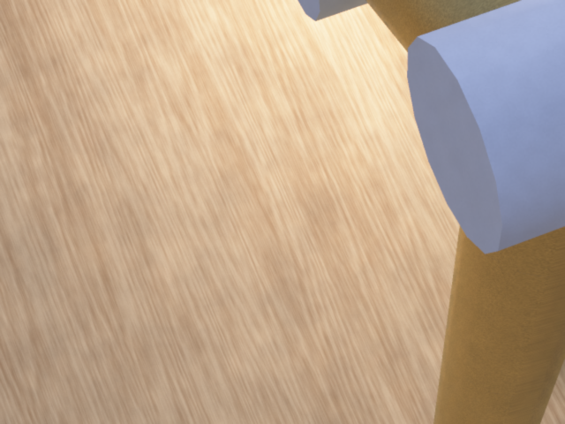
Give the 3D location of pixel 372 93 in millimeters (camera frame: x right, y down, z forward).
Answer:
(86, -114, 1172)

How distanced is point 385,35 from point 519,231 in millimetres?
801

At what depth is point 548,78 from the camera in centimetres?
39.3

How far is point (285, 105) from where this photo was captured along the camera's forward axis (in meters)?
1.168

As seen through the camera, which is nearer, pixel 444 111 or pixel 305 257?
pixel 444 111

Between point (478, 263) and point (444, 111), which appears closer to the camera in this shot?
point (444, 111)

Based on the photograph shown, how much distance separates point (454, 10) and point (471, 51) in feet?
0.156

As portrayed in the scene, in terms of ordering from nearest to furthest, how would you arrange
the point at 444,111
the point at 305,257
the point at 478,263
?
the point at 444,111, the point at 478,263, the point at 305,257

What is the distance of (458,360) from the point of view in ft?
1.996

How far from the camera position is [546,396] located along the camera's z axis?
2.090 feet

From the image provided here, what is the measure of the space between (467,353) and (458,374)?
0.120 feet

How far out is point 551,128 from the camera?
392mm

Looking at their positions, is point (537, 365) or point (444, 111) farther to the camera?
point (537, 365)

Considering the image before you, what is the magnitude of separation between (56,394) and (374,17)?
470 mm

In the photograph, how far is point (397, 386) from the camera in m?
1.086

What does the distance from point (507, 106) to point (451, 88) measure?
22mm

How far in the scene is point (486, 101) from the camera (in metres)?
0.391

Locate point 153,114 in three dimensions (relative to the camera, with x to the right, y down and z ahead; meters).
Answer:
(-0.123, -0.093, 1.165)

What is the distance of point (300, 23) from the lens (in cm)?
119.5

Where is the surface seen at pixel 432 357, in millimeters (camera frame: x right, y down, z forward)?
(134, 130, 1094)

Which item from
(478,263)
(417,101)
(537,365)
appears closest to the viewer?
(417,101)

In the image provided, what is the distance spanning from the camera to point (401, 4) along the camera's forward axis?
1.547ft

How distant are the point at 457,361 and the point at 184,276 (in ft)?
1.760
